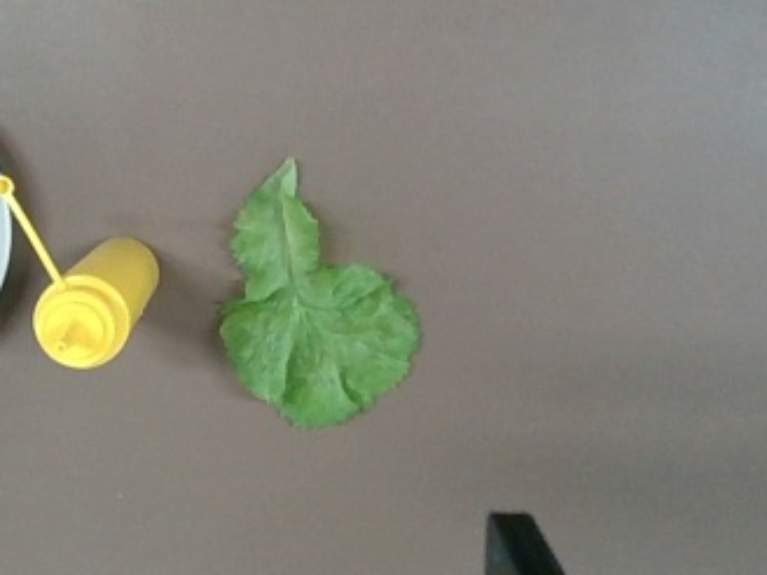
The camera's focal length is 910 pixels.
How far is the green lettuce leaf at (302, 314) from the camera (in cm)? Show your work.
Real size: about 13.9 cm
Opposite edges: (234, 232), (375, 401)
Size in the image = sqrt((375 - 234)^2 + (401 - 232)^2) = 220 px
Depth = focal length * real size / size in the image = 910 * 13.9 / 220 = 57.5 cm
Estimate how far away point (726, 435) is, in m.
0.577
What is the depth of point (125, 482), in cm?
59.2
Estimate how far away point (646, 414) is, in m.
0.577
